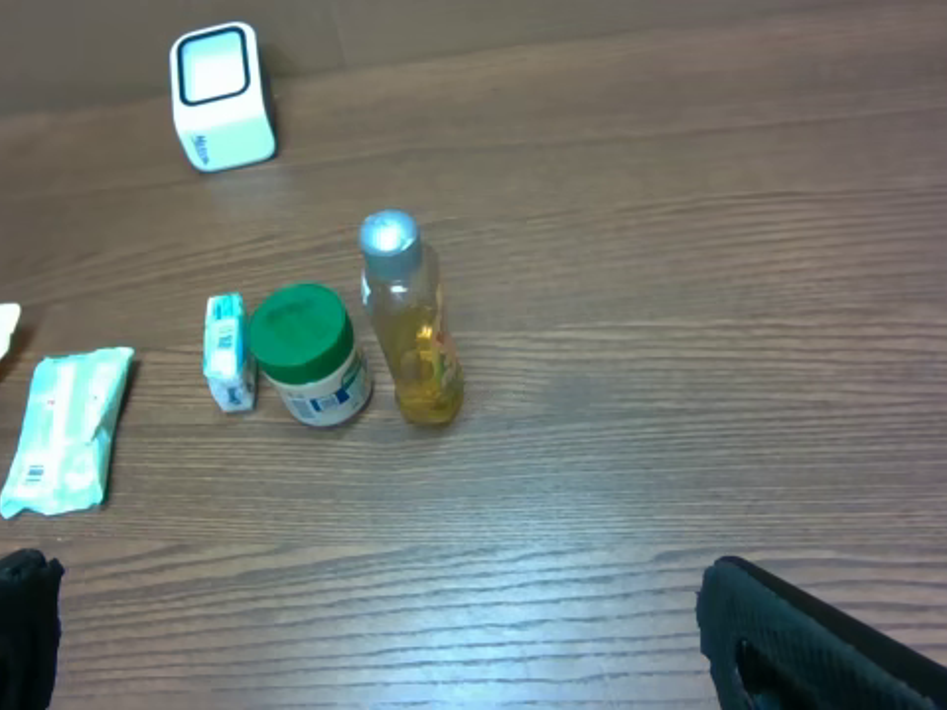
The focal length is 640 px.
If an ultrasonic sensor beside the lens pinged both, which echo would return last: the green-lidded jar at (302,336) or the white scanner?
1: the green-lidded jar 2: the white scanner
2: the white scanner
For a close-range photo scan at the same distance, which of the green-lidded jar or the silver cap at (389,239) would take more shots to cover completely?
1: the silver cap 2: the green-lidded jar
2: the green-lidded jar
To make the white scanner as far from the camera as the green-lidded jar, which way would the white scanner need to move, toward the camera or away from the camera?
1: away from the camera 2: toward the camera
2: toward the camera
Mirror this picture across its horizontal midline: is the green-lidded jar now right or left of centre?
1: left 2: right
1: left
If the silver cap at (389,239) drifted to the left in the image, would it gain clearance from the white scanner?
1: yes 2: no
2: no
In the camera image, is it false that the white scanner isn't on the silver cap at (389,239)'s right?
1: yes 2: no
2: no
